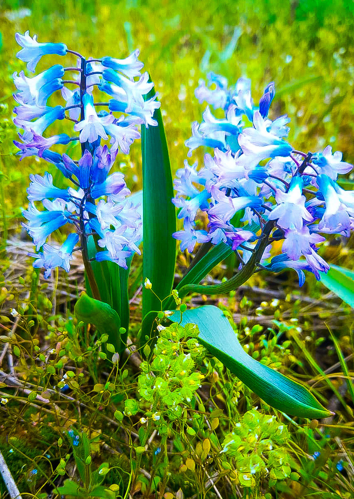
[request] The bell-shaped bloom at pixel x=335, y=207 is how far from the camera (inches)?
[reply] 10.3
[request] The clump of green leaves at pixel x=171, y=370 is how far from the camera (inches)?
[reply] 11.3
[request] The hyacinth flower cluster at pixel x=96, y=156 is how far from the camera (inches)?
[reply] 11.1
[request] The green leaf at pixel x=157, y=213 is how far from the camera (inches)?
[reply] 13.4
